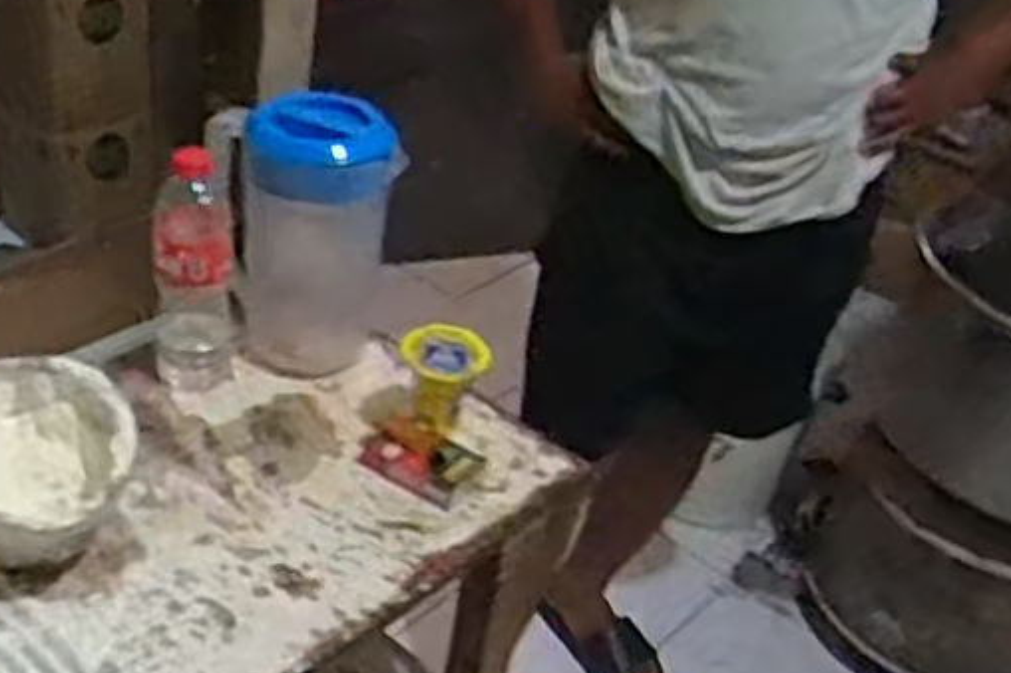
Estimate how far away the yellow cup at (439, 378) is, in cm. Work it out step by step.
Opposite edges: (442, 323), (442, 435)
True span ~ 9.8 cm
Span in the image = 435 - 323 = 112 px
Focal length ~ 1220 px
Depth = focal length * true span / span in the image = 1220 * 9.8 / 112 = 106.8 cm
